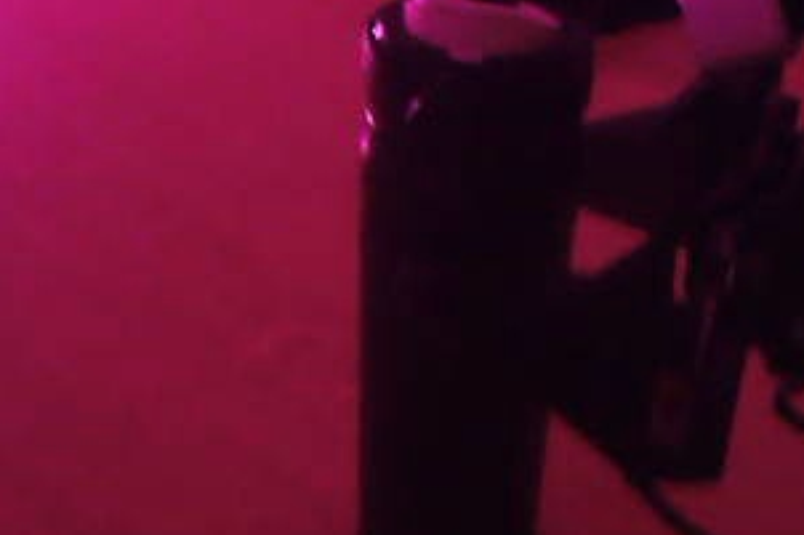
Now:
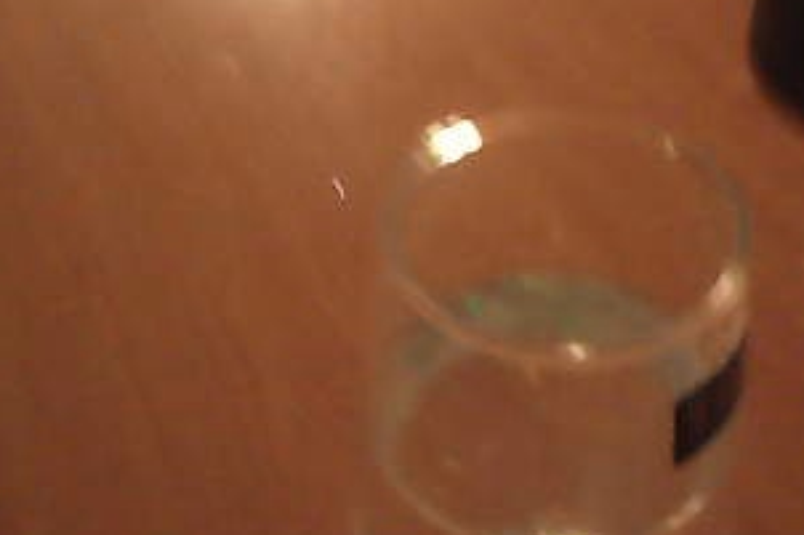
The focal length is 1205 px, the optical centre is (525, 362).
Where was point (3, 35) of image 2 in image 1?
out of view
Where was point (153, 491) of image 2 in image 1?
out of view
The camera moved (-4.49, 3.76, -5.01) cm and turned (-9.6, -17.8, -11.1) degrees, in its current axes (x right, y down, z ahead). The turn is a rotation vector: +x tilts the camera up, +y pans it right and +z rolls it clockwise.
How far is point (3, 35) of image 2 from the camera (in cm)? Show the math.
Same point in image 1: out of view, so can't triangulate
Depth ≈ 61.0 cm
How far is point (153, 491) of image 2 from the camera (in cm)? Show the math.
Same point in image 1: out of view, so can't triangulate
Depth ≈ 42.5 cm
